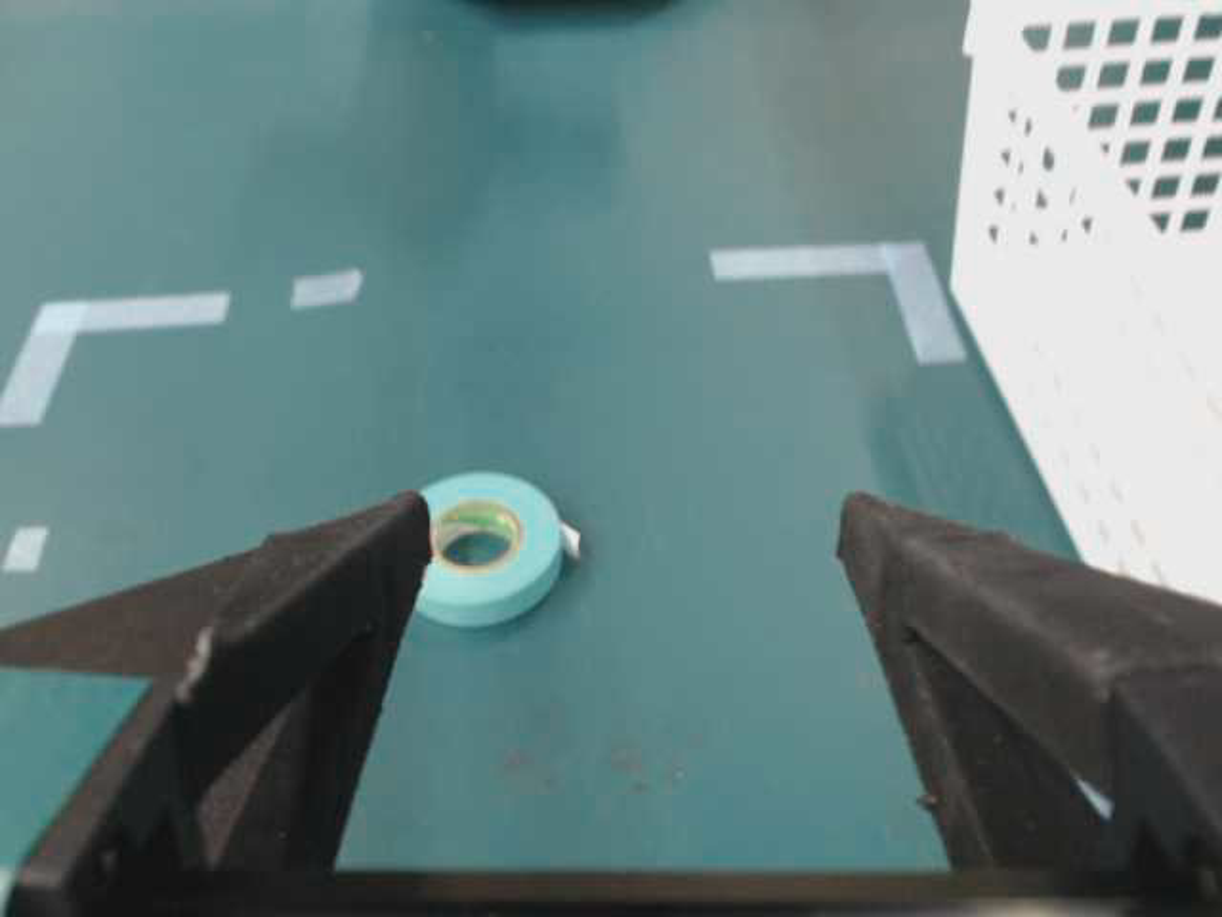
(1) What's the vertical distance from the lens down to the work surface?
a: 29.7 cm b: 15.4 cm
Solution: a
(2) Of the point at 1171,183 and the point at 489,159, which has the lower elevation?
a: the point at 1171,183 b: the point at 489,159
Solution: b
